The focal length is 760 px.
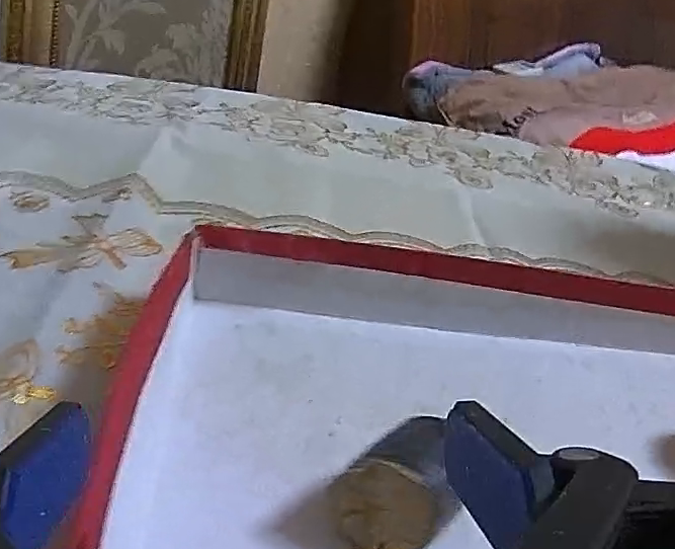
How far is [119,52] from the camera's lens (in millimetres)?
948

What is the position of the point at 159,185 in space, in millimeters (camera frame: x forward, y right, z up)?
(426, -102, 51)

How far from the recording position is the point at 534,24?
5.002 ft

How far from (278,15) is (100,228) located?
0.89 meters

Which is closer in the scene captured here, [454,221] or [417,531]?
[417,531]

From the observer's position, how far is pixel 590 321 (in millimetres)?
346

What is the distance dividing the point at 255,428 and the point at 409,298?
0.10m

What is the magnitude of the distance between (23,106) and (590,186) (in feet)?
1.49

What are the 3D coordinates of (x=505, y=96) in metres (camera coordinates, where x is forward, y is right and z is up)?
(1.187, 0.275, 0.284)

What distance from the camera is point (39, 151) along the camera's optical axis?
1.474 feet

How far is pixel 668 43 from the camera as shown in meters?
2.15

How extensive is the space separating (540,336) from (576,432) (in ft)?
0.21

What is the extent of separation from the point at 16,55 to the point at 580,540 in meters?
0.90

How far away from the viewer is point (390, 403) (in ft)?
0.94

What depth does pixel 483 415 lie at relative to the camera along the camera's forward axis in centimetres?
13.9

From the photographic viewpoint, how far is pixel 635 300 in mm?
347

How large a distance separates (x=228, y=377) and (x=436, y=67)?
41.07 inches

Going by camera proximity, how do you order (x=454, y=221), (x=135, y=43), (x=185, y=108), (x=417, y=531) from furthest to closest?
(x=135, y=43) → (x=185, y=108) → (x=454, y=221) → (x=417, y=531)

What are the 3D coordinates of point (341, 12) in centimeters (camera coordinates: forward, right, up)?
(126.7, 1.2, 45.4)

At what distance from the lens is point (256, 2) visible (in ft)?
3.50

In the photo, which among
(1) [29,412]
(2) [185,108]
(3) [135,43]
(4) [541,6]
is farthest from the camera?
(4) [541,6]

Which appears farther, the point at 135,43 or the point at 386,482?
the point at 135,43

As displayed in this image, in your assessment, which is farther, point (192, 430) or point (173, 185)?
point (173, 185)
